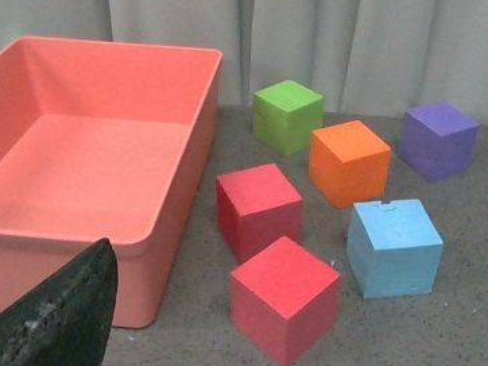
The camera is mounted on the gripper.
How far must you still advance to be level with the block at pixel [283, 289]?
21.1 centimetres

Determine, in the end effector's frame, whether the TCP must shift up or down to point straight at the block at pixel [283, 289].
down

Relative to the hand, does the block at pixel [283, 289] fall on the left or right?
left

